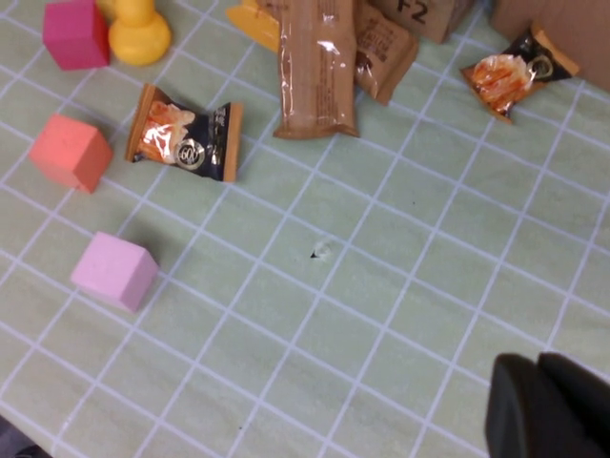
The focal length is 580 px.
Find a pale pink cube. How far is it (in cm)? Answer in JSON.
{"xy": [114, 270], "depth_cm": 36.4}
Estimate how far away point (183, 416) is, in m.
0.366
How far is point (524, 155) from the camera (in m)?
0.431
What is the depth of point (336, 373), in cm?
37.5
